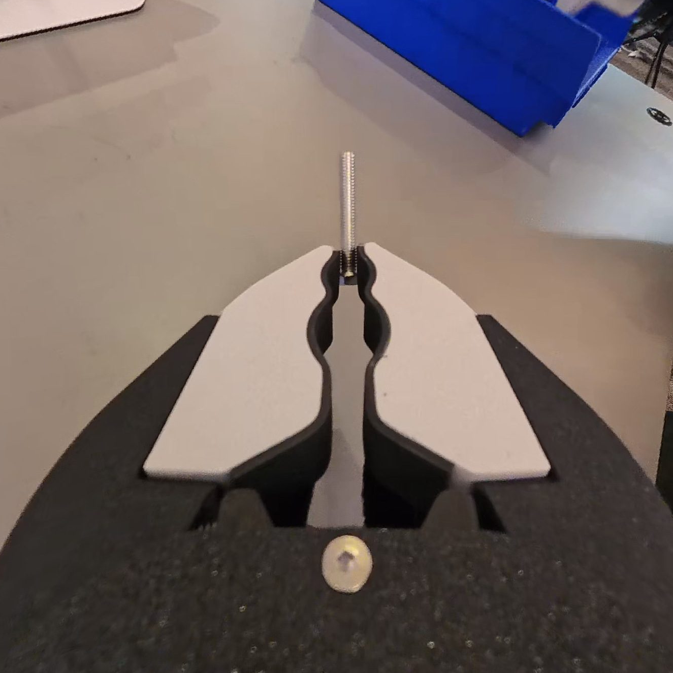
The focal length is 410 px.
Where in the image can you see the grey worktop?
(76, 203)

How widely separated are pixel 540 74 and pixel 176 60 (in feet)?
0.97

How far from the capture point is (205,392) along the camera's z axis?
7.9 cm

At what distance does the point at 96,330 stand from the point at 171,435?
15.0 cm

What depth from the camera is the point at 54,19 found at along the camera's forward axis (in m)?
0.27

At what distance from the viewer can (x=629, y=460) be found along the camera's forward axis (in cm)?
6.6

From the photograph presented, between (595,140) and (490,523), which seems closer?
(490,523)

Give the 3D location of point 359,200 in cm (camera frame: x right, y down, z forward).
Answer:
(1.7, -9.8, 27.3)

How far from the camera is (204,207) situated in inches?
9.42

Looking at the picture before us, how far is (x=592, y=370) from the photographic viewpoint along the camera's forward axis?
0.26m

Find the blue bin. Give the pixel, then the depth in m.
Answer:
(446, 3), 0.310 m

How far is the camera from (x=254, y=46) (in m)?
0.32

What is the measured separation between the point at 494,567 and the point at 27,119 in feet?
1.04

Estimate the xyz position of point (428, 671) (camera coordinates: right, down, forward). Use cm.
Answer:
(1.0, 3.3, 4.6)

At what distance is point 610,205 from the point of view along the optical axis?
348mm

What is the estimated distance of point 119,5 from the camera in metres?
0.30

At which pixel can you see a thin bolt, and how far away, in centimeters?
(347, 200), 13.0 centimeters

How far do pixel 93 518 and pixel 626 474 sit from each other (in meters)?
0.08
